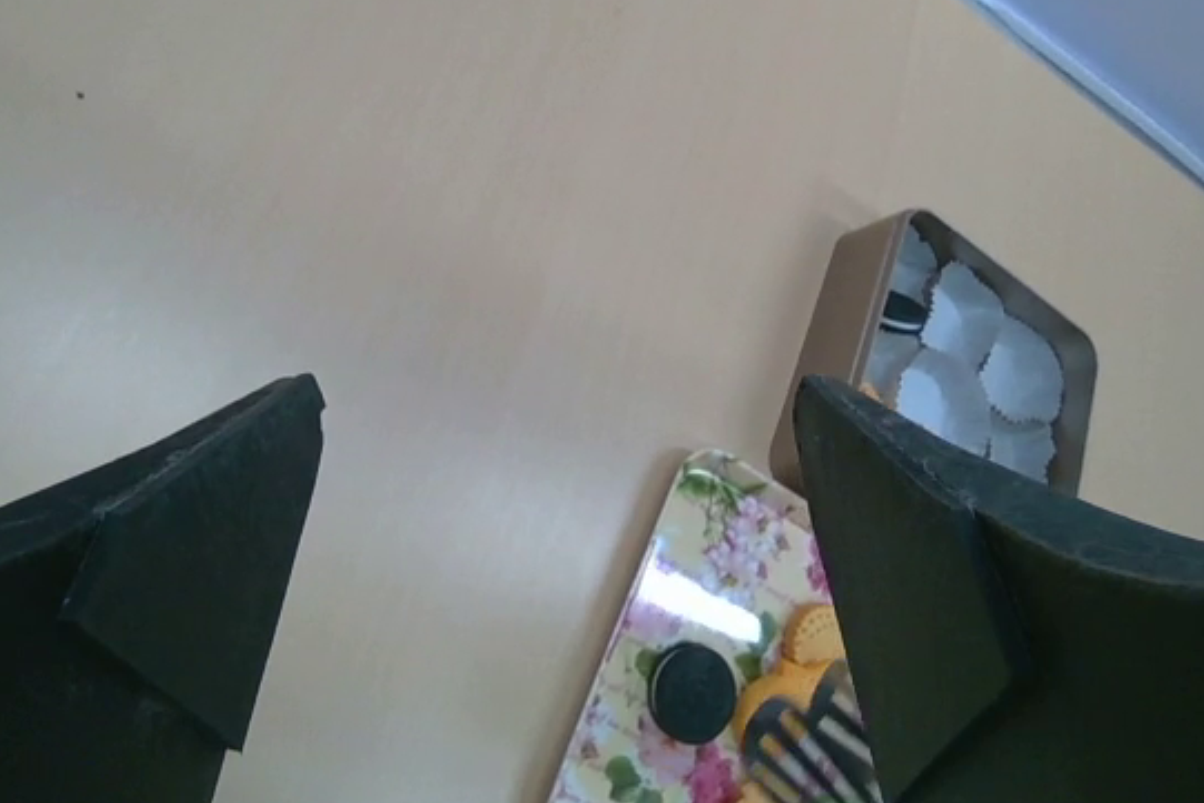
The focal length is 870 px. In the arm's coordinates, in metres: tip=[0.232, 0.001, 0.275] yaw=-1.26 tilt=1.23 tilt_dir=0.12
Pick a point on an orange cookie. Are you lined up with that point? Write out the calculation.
Orange cookie: pixel (811, 639)
Spot straight below the gripper: (302, 493)
Gap right in the picture ~ 0.267 m
Gap up in the picture ~ -0.072 m
Picture right, in the arm's axes = (cos(yaw), sin(yaw)) = (cos(-1.26), sin(-1.26)) = (0.306, -0.952)
Picture up, in the arm's axes = (-sin(yaw), cos(yaw)) = (0.952, 0.306)
Move = gap right * picture right + gap up * picture up = 0.267 * (0.306, -0.952) + (-0.072) * (0.952, 0.306) = (0.013, -0.276) m
Goal = tip + move = (0.232, 0.001) + (0.013, -0.276) = (0.245, -0.275) m
Length of the move = sqrt(0.013**2 + (-0.276)**2) = 0.276 m
Lined up (within 0.02 m)? 0.276 >= 0.02, so no
